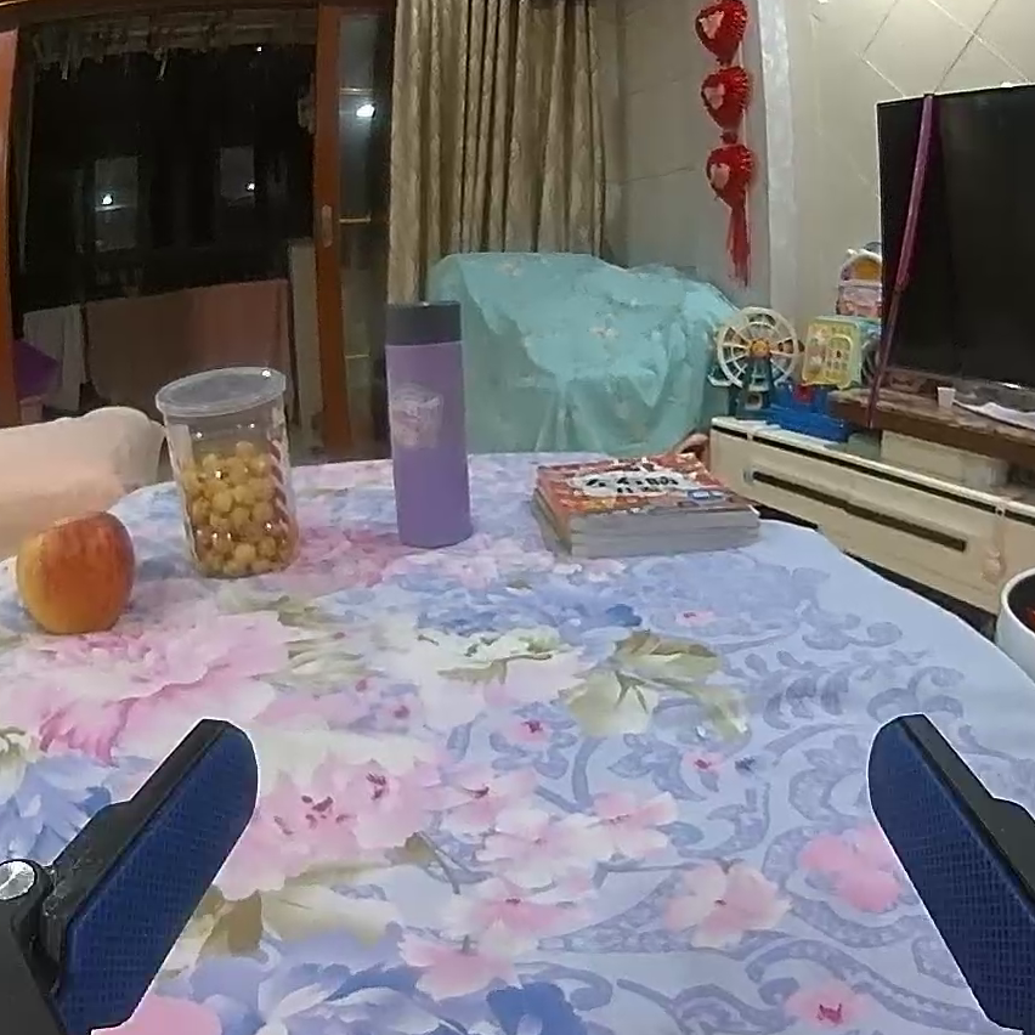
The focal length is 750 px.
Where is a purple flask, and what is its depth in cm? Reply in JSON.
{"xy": [425, 442], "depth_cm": 57.2}
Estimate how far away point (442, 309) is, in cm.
55.7
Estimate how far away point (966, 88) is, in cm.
150.8
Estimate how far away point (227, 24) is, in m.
2.558
